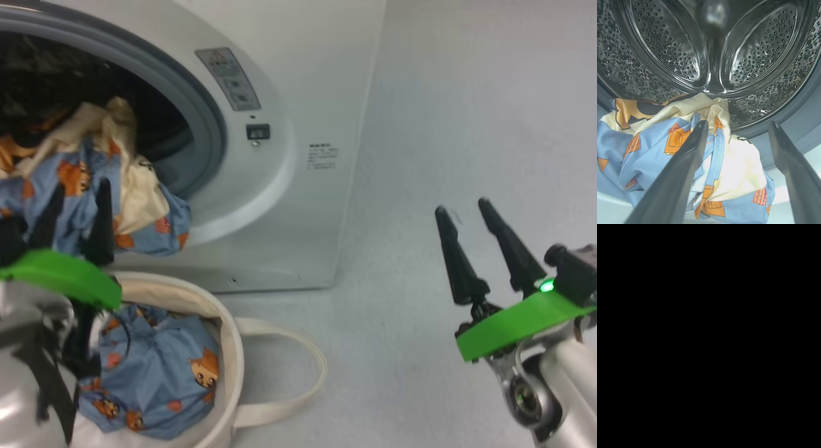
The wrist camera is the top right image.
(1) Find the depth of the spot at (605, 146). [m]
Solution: 0.197m
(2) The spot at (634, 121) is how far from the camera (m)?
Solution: 0.229m
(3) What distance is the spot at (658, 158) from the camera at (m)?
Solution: 0.182m
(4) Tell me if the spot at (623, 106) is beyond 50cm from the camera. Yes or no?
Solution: No
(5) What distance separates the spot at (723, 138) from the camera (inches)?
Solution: 8.0in
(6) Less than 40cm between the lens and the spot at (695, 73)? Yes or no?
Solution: No
